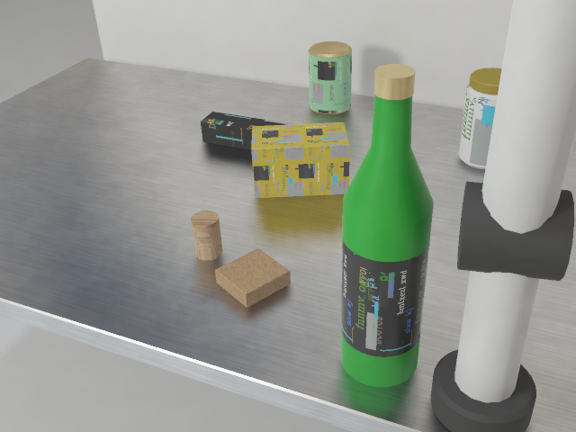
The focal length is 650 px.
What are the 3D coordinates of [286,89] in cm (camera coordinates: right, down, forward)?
(-0.3, -24.1, 124.7)

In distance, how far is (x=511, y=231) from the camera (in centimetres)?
46.2

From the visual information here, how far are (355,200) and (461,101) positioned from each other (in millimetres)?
751

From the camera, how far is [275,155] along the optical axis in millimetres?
883

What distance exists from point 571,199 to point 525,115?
9.9 centimetres

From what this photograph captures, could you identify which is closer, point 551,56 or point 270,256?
point 551,56

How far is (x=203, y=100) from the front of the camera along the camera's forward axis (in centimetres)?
121.8

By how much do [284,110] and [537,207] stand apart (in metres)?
0.766

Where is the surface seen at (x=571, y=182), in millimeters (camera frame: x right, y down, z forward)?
(401, -48, 926)

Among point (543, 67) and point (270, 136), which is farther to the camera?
point (270, 136)

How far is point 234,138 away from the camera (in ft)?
3.422

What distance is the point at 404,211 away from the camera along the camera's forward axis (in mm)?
522

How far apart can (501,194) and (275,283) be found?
34.6 cm

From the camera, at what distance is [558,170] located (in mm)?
428

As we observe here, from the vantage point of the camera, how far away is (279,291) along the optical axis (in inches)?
29.50

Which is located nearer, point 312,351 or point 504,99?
point 504,99

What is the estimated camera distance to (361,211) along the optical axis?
1.741 ft
